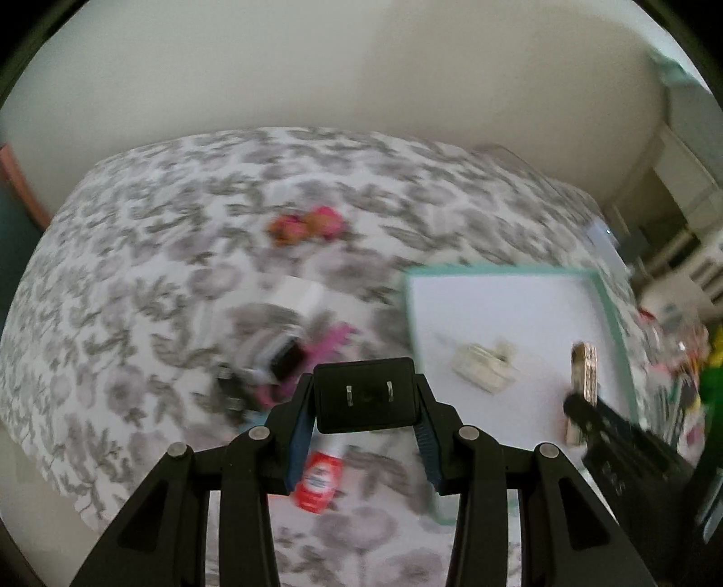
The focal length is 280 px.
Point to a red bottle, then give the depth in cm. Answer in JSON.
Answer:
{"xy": [318, 478], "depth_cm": 18.6}

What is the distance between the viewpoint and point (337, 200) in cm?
33.3

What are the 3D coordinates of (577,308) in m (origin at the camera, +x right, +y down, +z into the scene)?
(0.285, -0.002, 0.283)

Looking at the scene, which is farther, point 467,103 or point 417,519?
point 467,103

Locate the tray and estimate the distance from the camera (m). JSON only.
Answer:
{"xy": [497, 270], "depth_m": 0.270}

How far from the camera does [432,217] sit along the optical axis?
32.8 cm

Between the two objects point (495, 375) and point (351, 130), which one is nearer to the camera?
point (495, 375)

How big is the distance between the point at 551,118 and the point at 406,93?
0.929 ft

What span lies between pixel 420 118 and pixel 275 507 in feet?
1.923

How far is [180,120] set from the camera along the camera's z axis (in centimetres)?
40.0

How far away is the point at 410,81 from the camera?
1.136ft

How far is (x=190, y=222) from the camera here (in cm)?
31.4

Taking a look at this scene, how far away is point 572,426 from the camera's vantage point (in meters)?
0.203

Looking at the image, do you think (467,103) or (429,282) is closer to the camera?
(429,282)

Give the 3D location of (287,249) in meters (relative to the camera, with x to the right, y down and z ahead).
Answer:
(-0.080, -0.067, 0.296)

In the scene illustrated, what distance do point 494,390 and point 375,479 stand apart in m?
0.135

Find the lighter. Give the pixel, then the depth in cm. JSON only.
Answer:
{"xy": [585, 366], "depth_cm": 15.6}

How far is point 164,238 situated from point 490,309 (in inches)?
16.49

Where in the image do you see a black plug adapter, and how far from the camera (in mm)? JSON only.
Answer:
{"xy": [363, 384], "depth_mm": 97}

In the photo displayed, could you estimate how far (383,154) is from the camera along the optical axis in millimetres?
384

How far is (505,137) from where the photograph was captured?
1.311ft
